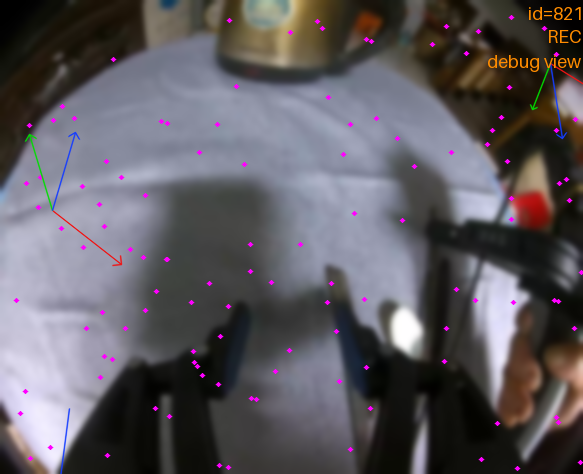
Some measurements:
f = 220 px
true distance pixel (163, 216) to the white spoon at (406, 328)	8.5 inches
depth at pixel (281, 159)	7.7 inches
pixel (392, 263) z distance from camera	7.3 inches
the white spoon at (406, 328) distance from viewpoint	6.1 inches
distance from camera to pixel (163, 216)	6.2 inches
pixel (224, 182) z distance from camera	7.0 inches
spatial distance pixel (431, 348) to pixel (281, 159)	8.8 inches
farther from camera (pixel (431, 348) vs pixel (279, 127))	pixel (279, 127)
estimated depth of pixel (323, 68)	9.2 inches
